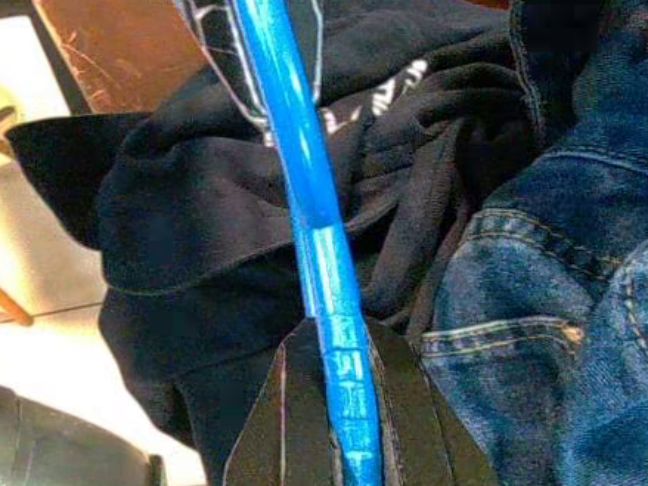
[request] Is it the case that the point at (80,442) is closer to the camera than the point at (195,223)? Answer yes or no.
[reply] No
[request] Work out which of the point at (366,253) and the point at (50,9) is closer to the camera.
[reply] point at (366,253)
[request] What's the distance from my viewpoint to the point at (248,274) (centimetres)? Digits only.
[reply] 21.2
